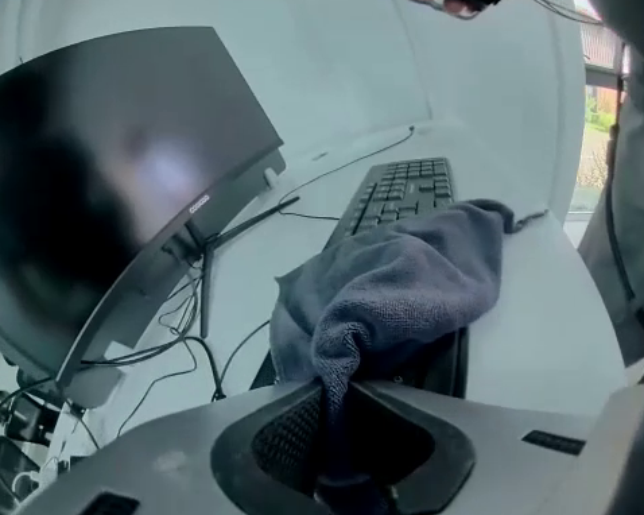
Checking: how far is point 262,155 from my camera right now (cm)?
The camera is 43.7 centimeters from point 262,155.
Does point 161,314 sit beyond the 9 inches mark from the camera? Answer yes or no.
yes
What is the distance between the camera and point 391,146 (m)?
Roughly 0.495 meters from the viewpoint.
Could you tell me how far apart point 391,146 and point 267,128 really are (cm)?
Close to 31.9 centimeters.
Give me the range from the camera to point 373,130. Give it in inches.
I'd estimate 27.7 inches.
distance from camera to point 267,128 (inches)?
I'd say 18.1 inches.
